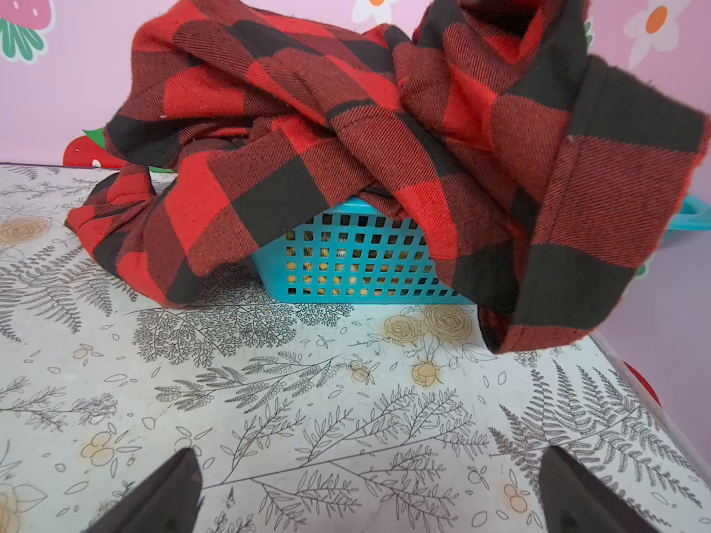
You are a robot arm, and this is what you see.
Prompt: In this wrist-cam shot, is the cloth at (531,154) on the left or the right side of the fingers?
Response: Right, I think.

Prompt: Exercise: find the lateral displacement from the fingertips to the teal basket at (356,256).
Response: 0.6 centimetres to the left.

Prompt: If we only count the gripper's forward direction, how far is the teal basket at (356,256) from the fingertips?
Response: Still 15.1 centimetres.

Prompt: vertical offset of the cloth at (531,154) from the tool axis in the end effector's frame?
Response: 6.8 centimetres up.

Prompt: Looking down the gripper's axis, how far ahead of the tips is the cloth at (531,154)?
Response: About 6.1 centimetres along the axis.

